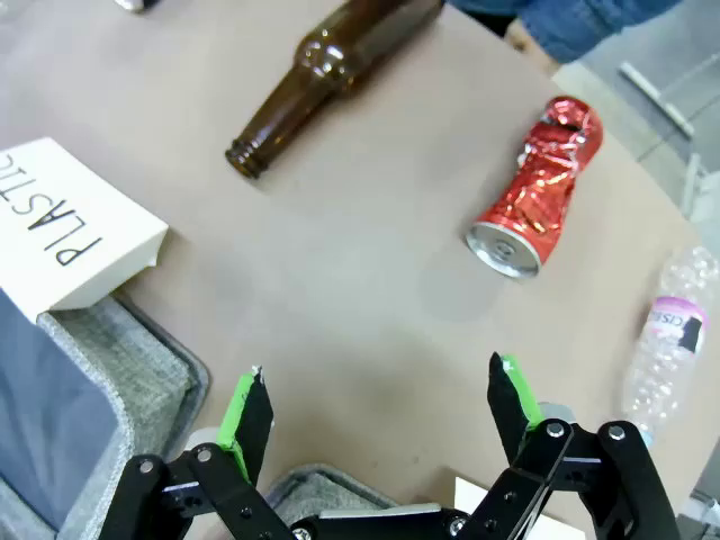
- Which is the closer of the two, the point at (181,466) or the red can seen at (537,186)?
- The point at (181,466)
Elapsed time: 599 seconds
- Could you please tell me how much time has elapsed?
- 599 seconds
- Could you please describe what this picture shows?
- A black gripper with green-tipped fingers is positioned over a table holding a brown glass bottle, a crushed red can, a clear plastic bottle, grey fabric bins and a white sign reading "PLASTIC".
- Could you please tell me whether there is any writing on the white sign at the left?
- Yes, there is writing on the white sign.
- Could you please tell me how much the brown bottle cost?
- I'm sorry, but the photo doesn't show what the bottle cost.
